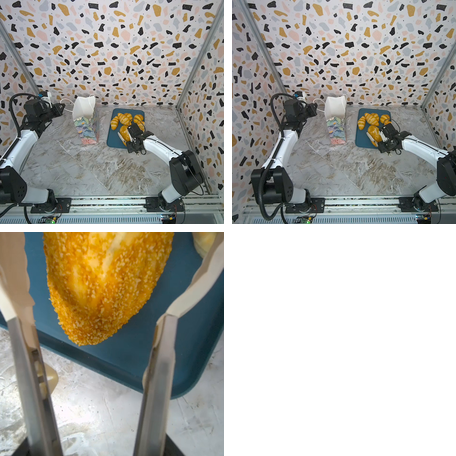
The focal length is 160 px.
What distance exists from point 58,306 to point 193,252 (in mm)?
134

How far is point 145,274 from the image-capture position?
0.111 m

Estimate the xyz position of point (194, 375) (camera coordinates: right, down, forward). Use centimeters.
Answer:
(7.8, 2.8, 16.3)

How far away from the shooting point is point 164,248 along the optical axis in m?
0.112

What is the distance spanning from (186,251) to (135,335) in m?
0.088

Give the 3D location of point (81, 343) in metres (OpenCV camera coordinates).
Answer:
(-0.028, 0.000, 0.139)

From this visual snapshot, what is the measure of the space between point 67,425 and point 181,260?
0.631 feet

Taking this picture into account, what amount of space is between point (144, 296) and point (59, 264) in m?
0.065

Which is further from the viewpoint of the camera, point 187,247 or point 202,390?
point 202,390

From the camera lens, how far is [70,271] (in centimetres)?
9.9

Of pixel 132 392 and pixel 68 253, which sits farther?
pixel 132 392

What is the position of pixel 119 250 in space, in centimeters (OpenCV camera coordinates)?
(0.4, -5.1, 9.2)

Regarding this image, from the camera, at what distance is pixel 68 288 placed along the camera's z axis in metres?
0.105

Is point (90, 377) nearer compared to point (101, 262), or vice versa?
point (101, 262)

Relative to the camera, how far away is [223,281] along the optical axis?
162 mm

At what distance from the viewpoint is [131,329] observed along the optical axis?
16.0cm

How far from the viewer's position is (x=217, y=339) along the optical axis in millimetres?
157

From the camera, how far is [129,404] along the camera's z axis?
0.173 meters

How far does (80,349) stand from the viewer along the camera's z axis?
0.159 m

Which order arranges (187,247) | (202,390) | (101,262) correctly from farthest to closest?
(202,390) > (187,247) > (101,262)

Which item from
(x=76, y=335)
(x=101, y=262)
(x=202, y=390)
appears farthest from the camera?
(x=202, y=390)

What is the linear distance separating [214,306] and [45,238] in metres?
0.160

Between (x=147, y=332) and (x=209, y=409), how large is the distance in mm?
102
